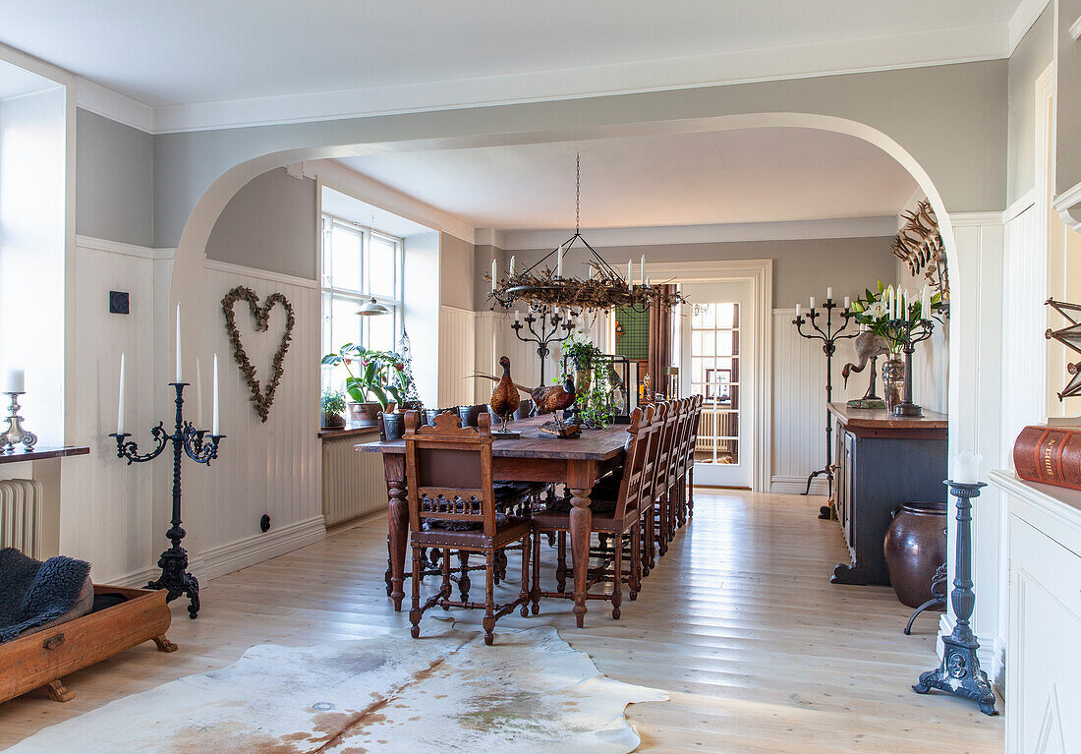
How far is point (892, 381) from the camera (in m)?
4.906
